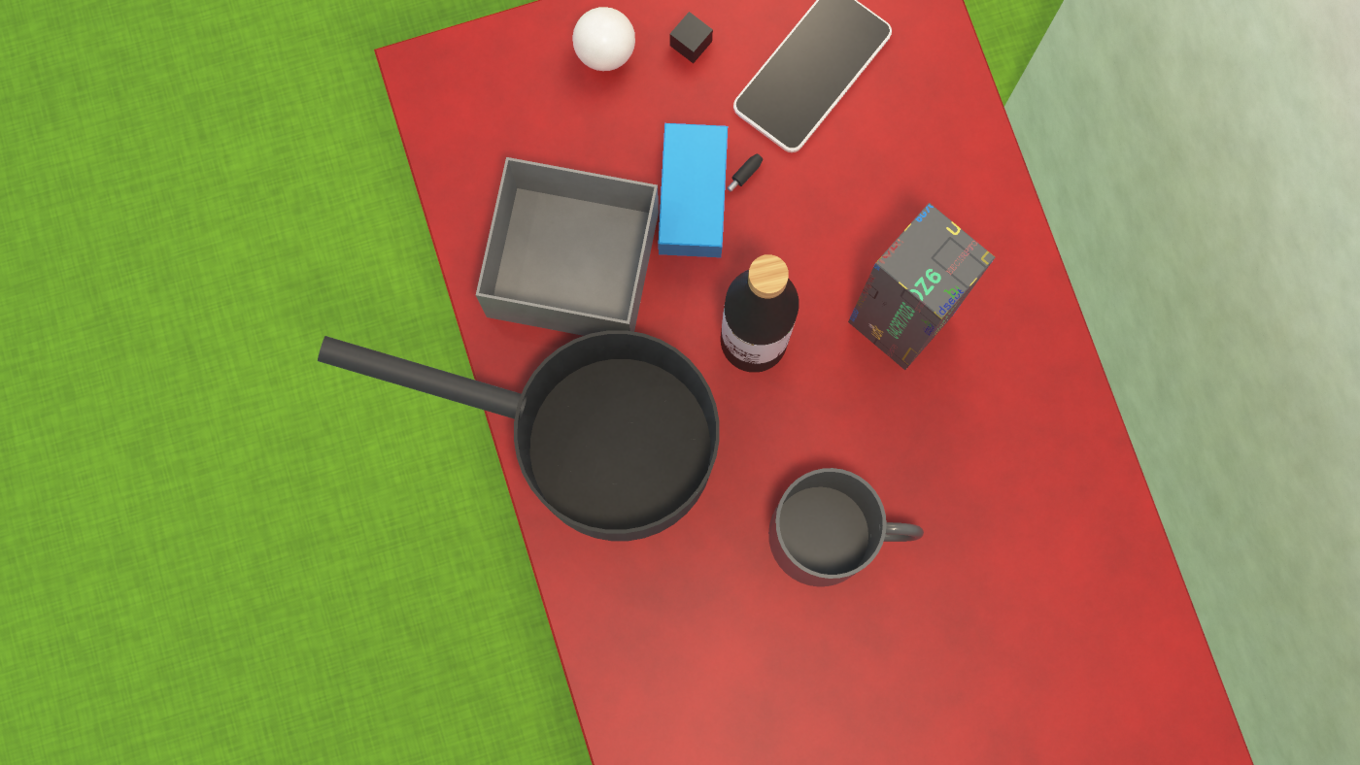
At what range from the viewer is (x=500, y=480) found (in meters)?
2.325

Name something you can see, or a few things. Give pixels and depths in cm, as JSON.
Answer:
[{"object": "bottle", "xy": [759, 315], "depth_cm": 128.4}, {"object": "plug", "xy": [745, 171], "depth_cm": 147.1}]

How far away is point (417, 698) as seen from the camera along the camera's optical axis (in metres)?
2.266

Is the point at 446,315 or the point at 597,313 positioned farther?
the point at 446,315

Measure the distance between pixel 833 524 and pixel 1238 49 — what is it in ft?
2.087

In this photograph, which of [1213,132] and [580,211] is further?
[1213,132]

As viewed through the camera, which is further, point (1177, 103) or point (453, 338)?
point (453, 338)

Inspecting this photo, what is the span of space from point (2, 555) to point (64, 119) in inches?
25.54

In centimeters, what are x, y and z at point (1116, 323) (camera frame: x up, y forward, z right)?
(7.9, 218.9, 58.7)

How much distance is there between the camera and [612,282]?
1461mm

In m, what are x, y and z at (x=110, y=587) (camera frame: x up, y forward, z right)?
(-0.289, 2.294, -0.802)

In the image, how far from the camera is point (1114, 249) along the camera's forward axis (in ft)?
6.913

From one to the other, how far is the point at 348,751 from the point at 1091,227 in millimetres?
1238

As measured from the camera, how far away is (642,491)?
56.06 inches

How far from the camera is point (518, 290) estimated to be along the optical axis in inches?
57.43

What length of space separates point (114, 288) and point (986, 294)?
4.694ft

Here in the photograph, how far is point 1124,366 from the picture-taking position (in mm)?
2212

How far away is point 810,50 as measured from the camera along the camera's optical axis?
4.912 ft
